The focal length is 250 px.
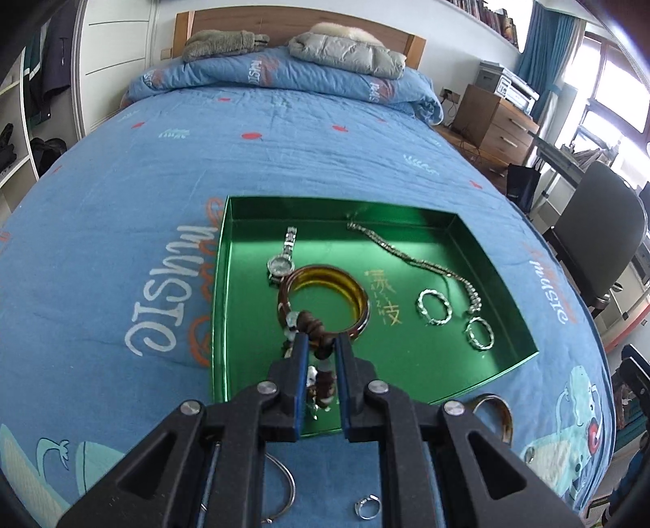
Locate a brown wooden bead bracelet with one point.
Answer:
[311,323]

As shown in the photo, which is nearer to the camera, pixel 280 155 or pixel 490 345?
pixel 490 345

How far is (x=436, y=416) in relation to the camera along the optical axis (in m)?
0.067

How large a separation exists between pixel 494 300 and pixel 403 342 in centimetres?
14.8

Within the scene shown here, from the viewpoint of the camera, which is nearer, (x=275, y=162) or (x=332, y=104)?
(x=275, y=162)

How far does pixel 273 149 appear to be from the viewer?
0.405m

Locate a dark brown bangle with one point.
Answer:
(494, 410)

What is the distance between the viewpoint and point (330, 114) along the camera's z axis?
2.166ft

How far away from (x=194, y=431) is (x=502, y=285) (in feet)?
1.020

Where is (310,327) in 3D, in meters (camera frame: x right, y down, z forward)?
(-0.006, 0.027, 0.122)

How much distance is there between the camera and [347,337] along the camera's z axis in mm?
115

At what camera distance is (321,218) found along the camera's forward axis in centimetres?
27.8

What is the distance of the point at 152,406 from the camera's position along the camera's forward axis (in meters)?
0.130

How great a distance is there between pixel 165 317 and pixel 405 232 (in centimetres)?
28.2

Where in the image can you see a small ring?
[368,508]

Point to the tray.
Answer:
[222,293]

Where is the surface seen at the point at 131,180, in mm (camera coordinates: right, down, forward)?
(-297, -145, 284)

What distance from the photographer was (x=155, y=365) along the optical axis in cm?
14.8

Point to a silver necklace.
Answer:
(414, 260)

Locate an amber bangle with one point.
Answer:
(325, 301)

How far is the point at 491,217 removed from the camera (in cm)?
42.9

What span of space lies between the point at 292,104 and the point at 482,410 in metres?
0.883

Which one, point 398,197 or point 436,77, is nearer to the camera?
point 398,197
